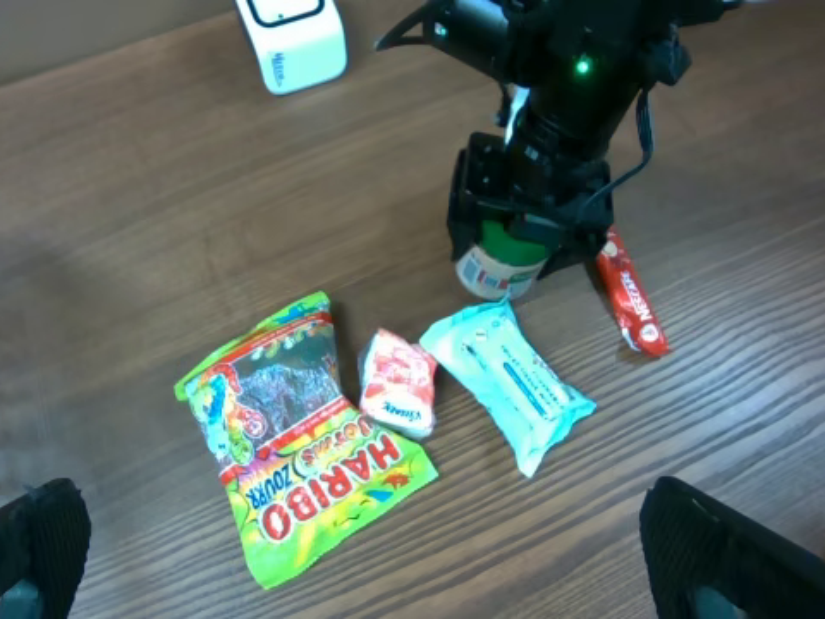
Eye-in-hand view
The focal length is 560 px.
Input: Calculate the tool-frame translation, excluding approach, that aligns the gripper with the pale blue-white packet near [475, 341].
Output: right 7.9 centimeters, then down 12.9 centimeters
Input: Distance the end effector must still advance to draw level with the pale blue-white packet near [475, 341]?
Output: about 28.9 centimeters
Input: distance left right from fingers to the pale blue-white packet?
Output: right 7.9 centimeters
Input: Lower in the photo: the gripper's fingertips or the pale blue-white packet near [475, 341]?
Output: the gripper's fingertips
